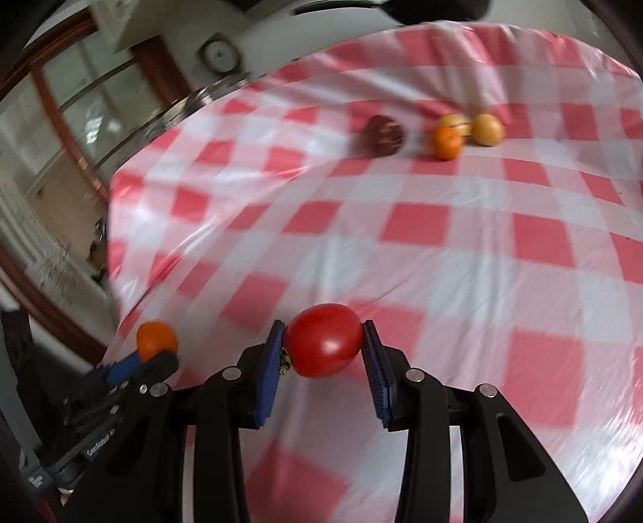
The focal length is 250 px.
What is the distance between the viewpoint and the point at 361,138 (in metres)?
0.341

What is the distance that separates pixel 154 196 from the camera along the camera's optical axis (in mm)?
293

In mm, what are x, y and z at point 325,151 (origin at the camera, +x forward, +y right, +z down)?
(350, 3, -177)

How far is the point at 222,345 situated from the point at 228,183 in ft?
0.786

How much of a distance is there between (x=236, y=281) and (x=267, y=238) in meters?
0.061

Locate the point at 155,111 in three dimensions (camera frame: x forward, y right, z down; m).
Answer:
(1.056, -1.056, -0.976)

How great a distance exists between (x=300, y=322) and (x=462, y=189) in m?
0.201

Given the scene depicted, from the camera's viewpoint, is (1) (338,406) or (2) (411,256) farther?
(2) (411,256)

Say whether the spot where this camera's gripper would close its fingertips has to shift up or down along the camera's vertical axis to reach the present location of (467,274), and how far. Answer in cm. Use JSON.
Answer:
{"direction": "up", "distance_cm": 3.2}

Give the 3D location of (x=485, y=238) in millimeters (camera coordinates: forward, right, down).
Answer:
(159, 124, -22)

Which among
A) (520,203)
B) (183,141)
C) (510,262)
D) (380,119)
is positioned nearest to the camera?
(510,262)

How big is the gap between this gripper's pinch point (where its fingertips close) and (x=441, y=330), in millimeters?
69

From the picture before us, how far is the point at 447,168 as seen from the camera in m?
0.237

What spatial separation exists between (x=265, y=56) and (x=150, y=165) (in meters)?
0.934

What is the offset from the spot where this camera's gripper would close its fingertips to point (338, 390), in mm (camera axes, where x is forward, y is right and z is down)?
(2, 8, 35)

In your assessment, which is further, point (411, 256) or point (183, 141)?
point (183, 141)

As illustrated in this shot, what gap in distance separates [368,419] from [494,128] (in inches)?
12.95

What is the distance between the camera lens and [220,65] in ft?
2.767

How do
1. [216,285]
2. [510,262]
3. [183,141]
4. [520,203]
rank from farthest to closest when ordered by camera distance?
[183,141]
[216,285]
[520,203]
[510,262]

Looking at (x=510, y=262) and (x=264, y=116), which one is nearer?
(x=510, y=262)

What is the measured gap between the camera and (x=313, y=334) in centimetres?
10.3

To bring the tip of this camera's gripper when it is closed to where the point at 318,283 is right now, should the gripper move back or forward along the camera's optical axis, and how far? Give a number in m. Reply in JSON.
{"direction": "forward", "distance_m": 0.065}

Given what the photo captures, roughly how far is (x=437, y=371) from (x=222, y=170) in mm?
355

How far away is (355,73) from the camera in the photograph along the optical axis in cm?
27.6

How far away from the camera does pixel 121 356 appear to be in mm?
237

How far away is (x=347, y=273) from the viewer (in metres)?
0.190

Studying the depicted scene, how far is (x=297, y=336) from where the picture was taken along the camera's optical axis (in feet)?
0.345
